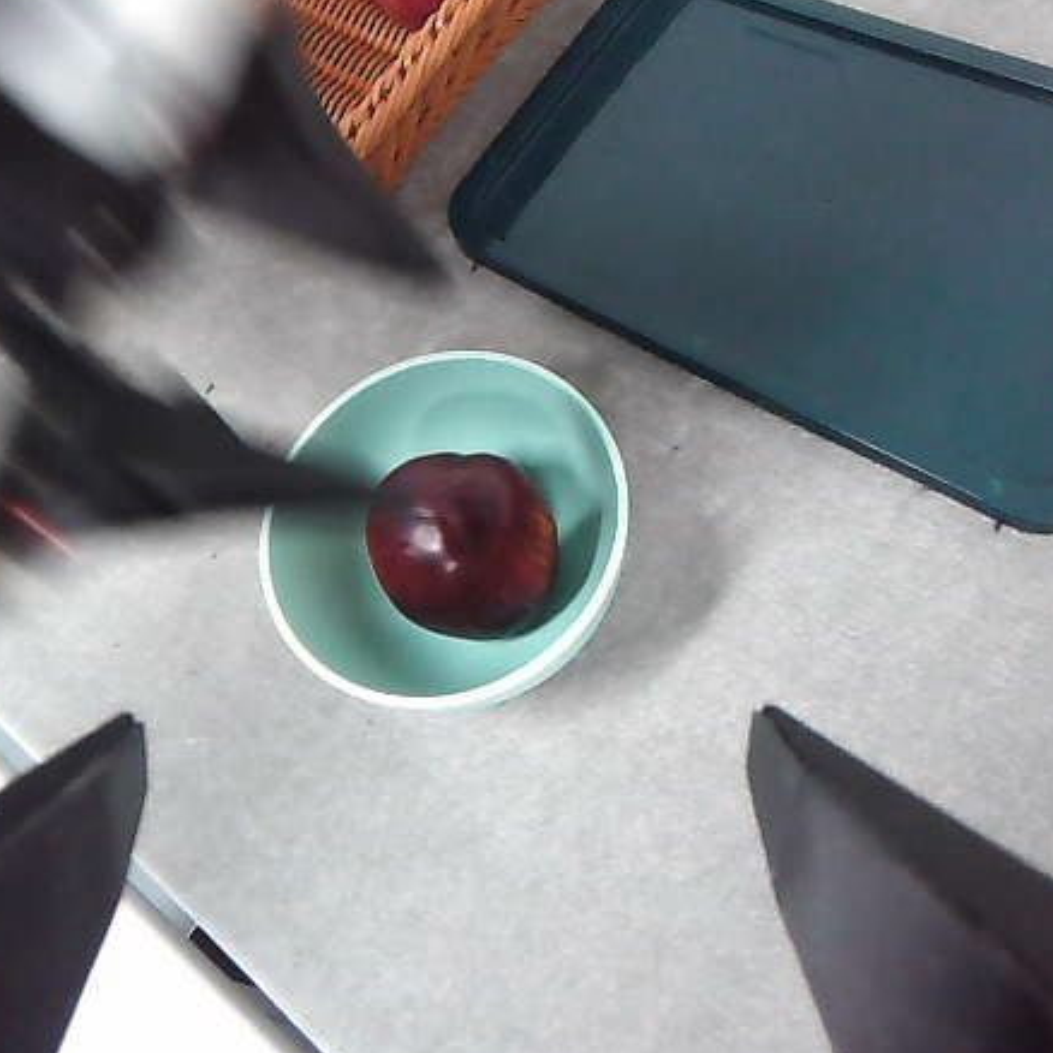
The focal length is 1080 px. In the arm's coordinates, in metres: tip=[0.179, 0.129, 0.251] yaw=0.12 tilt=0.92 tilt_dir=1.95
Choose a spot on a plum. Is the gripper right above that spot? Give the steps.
Plum: at (465, 542)
Spot straight below the gripper: (703, 956)
Error right in the picture ~ -0.050 m
Error up in the picture ~ 0.108 m
Picture right, in the arm's axes = (cos(yaw), sin(yaw)) = (cos(0.12), sin(0.12)) = (0.993, 0.120)
Picture up, in the arm's axes = (-sin(yaw), cos(yaw)) = (-0.120, 0.993)
Move = error right * picture right + error up * picture up = -0.050 * (0.993, 0.120) + 0.108 * (-0.120, 0.993) = (-0.063, 0.101) m
New position = tip + move = (0.179, 0.129) + (-0.063, 0.101) = (0.116, 0.230) m
Length of the move = sqrt((-0.063)**2 + 0.101**2) = 0.119 m
Lined up (within 0.02 m)? 0.119 >= 0.02, so no
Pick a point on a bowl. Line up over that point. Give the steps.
Bowl: at (320, 609)
Spot straight below the gripper: (703, 956)
Error right in the picture ~ -0.108 m
Error up in the picture ~ 0.104 m
Picture right, in the arm's axes = (cos(yaw), sin(yaw)) = (cos(0.12), sin(0.12)) = (0.993, 0.120)
Picture up, in the arm's axes = (-sin(yaw), cos(yaw)) = (-0.120, 0.993)
Move = error right * picture right + error up * picture up = -0.108 * (0.993, 0.120) + 0.104 * (-0.120, 0.993) = (-0.120, 0.090) m
New position = tip + move = (0.179, 0.129) + (-0.120, 0.090) = (0.059, 0.219) m
Length of the move = sqrt((-0.120)**2 + 0.090**2) = 0.150 m
Lined up already (within 0.02 m)? 0.150 >= 0.02, so no
